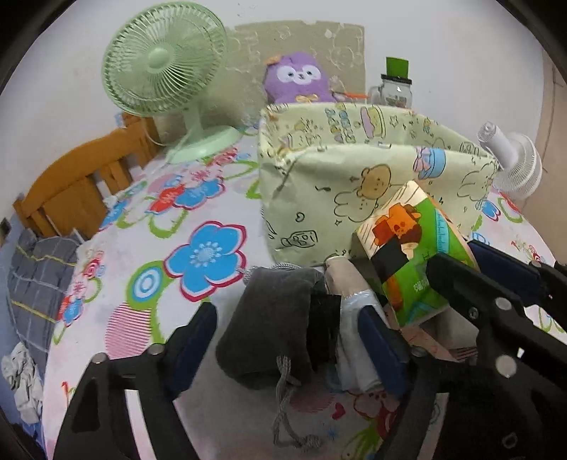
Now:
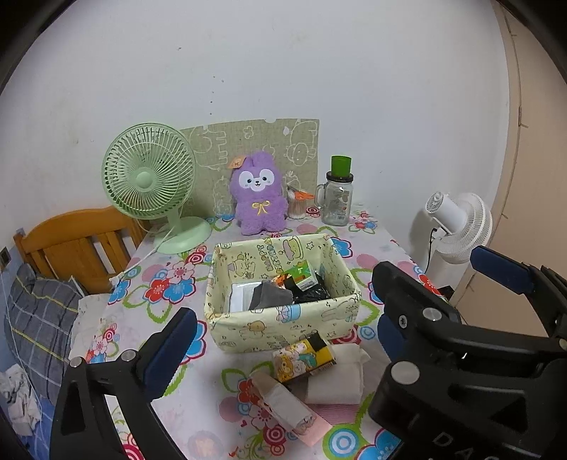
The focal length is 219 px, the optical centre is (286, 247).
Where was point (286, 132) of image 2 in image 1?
[328, 35]
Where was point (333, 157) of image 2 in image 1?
[388, 59]
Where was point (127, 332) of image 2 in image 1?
[117, 259]
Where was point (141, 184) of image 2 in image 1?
[154, 64]
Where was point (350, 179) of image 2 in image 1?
[408, 82]
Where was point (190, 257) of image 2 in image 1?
[215, 159]
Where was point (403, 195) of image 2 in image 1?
[452, 121]
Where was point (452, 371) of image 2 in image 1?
on the gripper
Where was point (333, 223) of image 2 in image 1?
hidden
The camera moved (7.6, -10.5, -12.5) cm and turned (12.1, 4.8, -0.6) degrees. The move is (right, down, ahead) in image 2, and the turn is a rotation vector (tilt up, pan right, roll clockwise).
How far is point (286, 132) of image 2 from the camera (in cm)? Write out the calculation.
Same point in image 1: (328, 35)
Lens distortion: too large to triangulate
Depth ≈ 56.1 cm
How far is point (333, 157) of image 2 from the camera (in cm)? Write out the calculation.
Same point in image 1: (388, 59)
Lens distortion: too large to triangulate
Depth ≈ 51.7 cm
